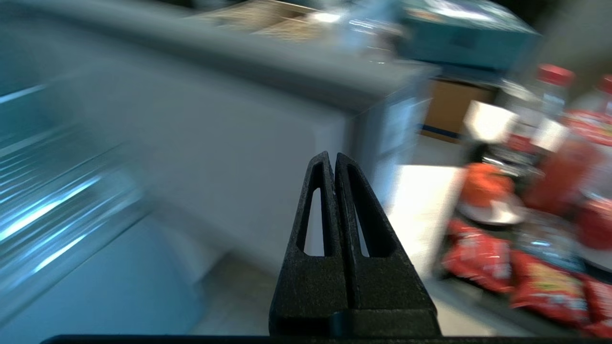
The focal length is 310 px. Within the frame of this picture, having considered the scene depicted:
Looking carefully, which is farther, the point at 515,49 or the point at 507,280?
the point at 515,49

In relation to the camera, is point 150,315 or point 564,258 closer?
point 564,258

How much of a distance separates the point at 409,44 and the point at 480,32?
0.134m

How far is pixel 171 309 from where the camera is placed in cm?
106.3

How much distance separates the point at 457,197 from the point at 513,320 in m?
0.239

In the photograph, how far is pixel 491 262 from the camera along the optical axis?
1.507 ft

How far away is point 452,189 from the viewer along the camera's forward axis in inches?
24.94

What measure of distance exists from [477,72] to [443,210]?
1.064 ft

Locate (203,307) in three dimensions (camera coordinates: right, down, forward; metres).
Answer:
(-0.417, 0.555, 1.251)

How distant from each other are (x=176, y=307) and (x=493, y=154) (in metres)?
1.089

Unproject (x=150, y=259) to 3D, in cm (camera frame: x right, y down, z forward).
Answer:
(-44.8, 25.4, 88.8)

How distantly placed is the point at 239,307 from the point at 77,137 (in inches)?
36.85

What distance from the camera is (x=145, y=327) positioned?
0.972 meters

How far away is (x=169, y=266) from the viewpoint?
970 millimetres

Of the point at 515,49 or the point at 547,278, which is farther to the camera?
the point at 515,49

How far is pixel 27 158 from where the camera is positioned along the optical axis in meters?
0.652

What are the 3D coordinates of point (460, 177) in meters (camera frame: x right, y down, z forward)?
(0.304, 0.014, 0.611)

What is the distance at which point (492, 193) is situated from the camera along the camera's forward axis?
21.59 inches

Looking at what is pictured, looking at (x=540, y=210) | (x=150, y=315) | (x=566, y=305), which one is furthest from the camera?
(x=150, y=315)

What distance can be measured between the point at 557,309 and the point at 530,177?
31.3 centimetres

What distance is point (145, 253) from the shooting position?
0.860 m

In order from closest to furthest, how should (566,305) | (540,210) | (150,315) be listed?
(566,305)
(540,210)
(150,315)

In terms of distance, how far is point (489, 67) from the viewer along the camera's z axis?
67.5 cm
